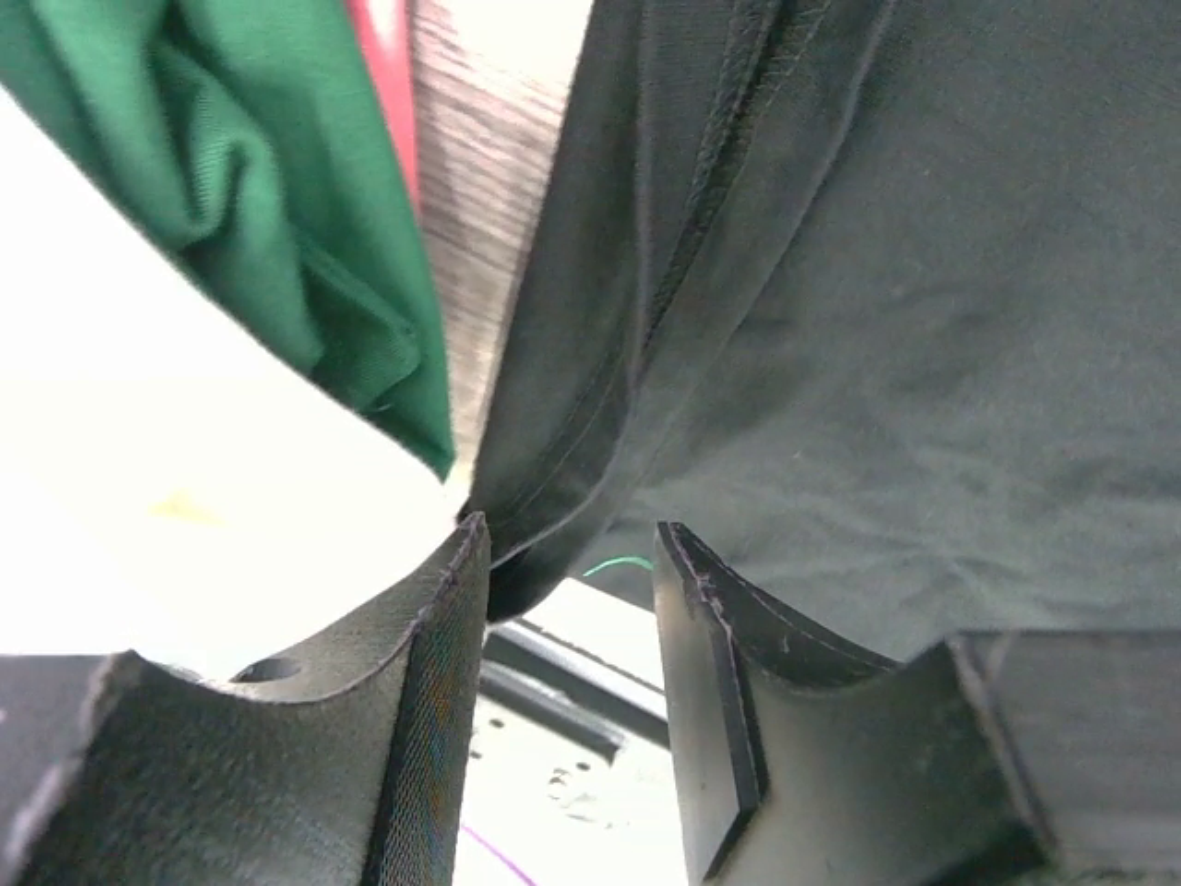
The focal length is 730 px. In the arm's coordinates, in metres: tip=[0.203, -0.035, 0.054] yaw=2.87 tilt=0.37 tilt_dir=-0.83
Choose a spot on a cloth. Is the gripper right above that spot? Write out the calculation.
Cloth: at (231, 128)
Going straight down, the gripper lands at: (605, 471)
Gap right in the picture ≈ -0.055 m
Gap up in the picture ≈ 0.076 m
Picture right, in the arm's axes = (cos(yaw), sin(yaw)) = (cos(2.87), sin(2.87)) = (-0.963, 0.268)
Picture up, in the arm's axes = (-sin(yaw), cos(yaw)) = (-0.268, -0.963)
Move = gap right × picture right + gap up × picture up = -0.055 × (-0.963, 0.268) + 0.076 × (-0.268, -0.963) = (0.033, -0.088) m
New position = tip + move = (0.203, -0.035) + (0.033, -0.088) = (0.236, -0.123) m
Length of the move = √(0.033² + (-0.088)²) = 0.094 m
Lined up (within 0.02 m)? 0.094 ≥ 0.02, so no
